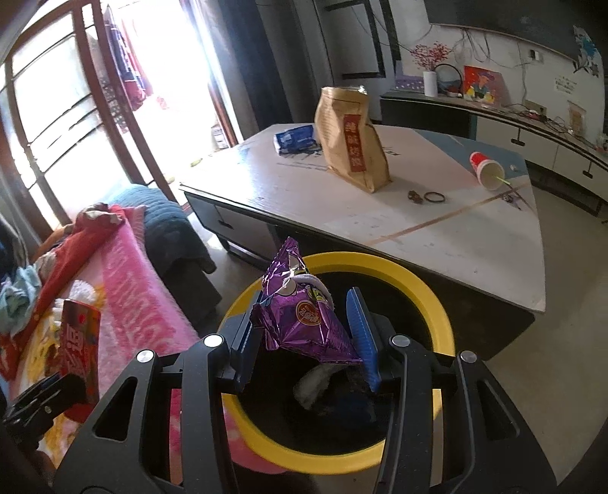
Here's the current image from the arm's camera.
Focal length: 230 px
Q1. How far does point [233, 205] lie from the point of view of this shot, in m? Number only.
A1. 0.681

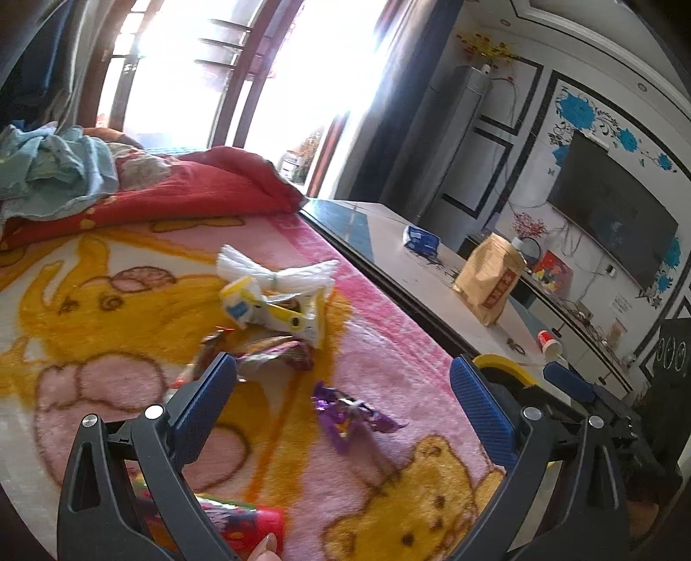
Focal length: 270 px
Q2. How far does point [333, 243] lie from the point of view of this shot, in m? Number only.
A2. 0.903

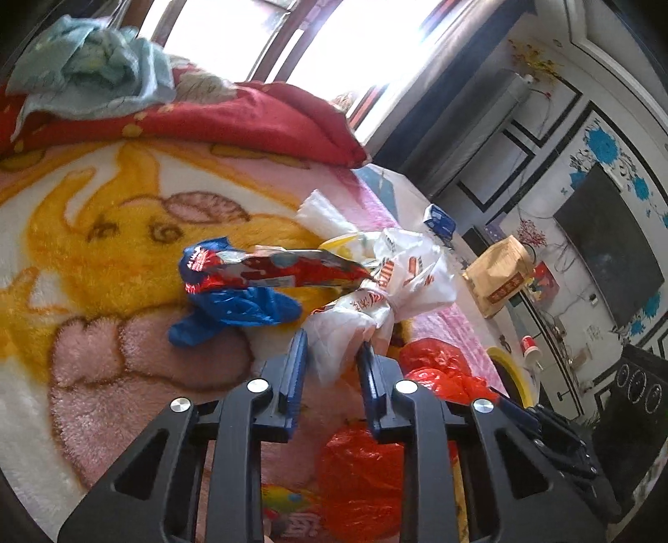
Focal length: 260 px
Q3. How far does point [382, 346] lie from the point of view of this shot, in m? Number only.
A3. 0.128

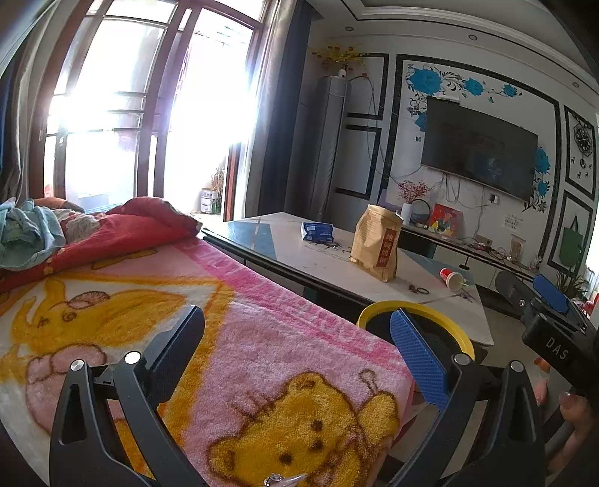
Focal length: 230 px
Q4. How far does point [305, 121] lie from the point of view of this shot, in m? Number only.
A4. 2.147

